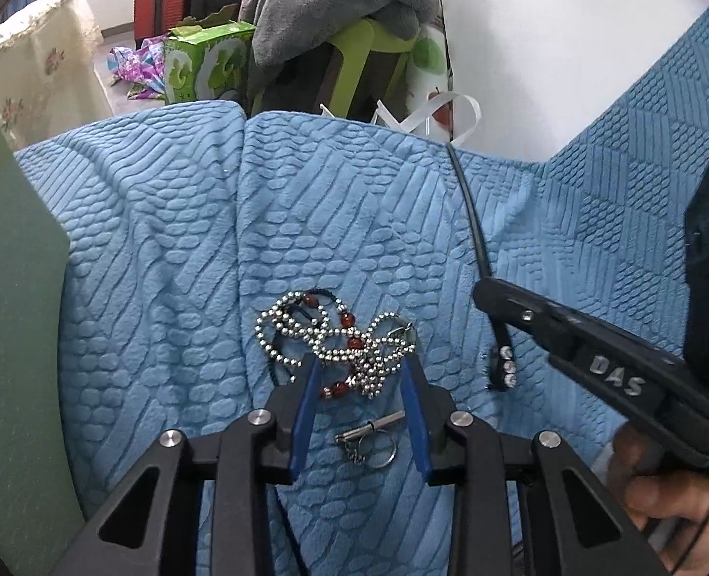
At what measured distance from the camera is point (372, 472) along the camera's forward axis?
0.410 feet

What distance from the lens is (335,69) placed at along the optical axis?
0.448 m

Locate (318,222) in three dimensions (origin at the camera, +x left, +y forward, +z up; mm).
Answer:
(21, 175, 39)

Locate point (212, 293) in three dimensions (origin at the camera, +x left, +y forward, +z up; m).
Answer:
(0.071, 0.137, -0.003)

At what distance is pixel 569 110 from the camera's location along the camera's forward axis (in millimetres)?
321

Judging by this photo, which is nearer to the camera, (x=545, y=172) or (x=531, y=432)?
(x=531, y=432)

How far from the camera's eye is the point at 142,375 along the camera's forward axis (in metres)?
0.110

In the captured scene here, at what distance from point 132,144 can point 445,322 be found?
0.842ft

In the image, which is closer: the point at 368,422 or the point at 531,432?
the point at 368,422

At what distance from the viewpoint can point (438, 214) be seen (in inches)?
8.44

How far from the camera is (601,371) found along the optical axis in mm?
62

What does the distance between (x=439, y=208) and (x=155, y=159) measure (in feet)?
0.696

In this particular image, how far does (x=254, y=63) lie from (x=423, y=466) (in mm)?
683

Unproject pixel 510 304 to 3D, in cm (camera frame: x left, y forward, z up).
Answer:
(-7.5, 13.1, -0.8)

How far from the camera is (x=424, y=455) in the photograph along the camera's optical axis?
2.54 inches

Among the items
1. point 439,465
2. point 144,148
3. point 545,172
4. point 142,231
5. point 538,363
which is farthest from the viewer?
point 545,172

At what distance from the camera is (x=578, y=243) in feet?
0.936

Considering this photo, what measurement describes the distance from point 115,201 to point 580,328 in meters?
0.242

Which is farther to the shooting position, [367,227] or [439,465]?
[367,227]

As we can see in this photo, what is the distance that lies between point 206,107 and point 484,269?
25.2 cm

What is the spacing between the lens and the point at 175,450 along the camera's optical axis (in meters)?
0.058

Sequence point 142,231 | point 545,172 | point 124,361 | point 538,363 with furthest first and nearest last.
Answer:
point 545,172, point 538,363, point 142,231, point 124,361
